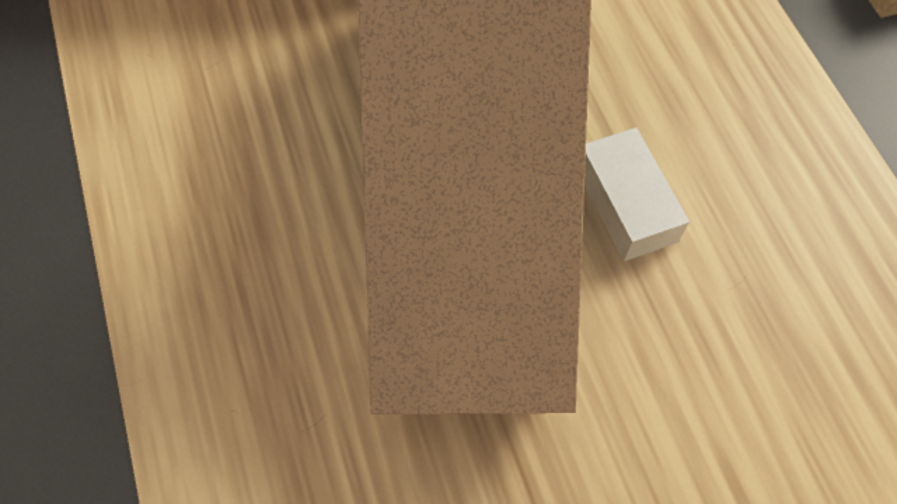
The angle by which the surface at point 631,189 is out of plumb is 90 degrees.
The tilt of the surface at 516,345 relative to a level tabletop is 41 degrees.
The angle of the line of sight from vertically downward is 26 degrees.
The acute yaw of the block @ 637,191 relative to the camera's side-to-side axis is 70 degrees.
